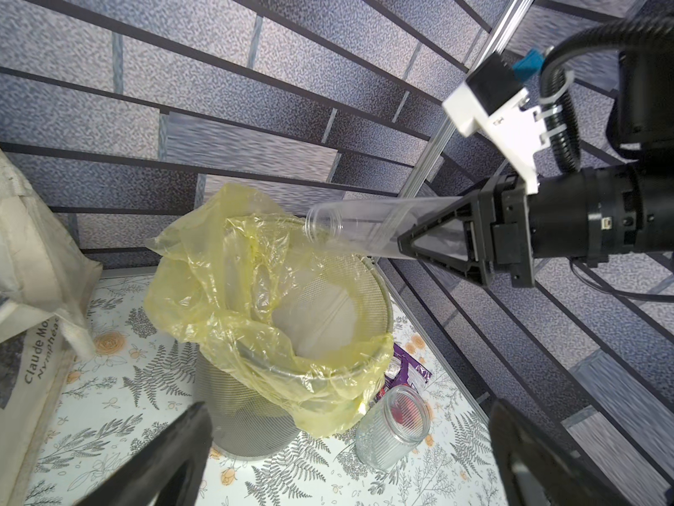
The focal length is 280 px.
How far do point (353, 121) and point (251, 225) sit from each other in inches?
15.39

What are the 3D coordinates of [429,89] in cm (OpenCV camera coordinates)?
(22.2, -36.7, 67.3)

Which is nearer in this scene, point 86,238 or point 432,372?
point 86,238

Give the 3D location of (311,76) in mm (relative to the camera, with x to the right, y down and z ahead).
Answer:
(-46, -305, 523)

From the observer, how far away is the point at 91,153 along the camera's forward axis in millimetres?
438

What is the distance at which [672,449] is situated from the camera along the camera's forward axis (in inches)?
18.32

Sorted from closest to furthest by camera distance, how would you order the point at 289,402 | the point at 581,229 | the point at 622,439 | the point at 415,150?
the point at 581,229, the point at 289,402, the point at 622,439, the point at 415,150

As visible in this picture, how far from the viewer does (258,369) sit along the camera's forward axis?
0.246m

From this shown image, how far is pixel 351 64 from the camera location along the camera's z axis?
21.51 inches

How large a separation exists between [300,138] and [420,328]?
0.598 metres

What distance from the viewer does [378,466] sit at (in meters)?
0.469

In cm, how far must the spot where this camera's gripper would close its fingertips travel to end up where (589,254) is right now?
18.9

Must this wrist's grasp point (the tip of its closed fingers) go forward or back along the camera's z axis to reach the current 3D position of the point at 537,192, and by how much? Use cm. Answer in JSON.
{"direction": "forward", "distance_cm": 9.5}

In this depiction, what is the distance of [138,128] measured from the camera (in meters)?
0.447

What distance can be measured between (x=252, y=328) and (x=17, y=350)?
0.301 m

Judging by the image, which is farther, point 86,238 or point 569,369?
point 569,369

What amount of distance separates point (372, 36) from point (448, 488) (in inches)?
31.04

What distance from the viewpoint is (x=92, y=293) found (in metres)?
0.493

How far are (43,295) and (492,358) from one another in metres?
0.825

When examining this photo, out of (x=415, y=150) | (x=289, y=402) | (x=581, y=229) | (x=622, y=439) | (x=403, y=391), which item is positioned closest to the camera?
(x=581, y=229)

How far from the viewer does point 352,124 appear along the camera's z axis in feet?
2.086

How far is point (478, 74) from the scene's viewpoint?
0.622 ft

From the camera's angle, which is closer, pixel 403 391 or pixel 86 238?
pixel 403 391

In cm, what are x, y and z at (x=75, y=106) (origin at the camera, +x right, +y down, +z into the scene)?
(-35.2, -18.5, 39.5)

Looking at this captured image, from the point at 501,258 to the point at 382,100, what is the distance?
0.545m

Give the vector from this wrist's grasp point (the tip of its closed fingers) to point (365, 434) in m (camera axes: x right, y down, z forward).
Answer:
(0.043, 0.226, 0.366)

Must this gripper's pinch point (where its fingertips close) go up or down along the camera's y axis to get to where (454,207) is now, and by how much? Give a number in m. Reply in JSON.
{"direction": "up", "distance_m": 0.081}
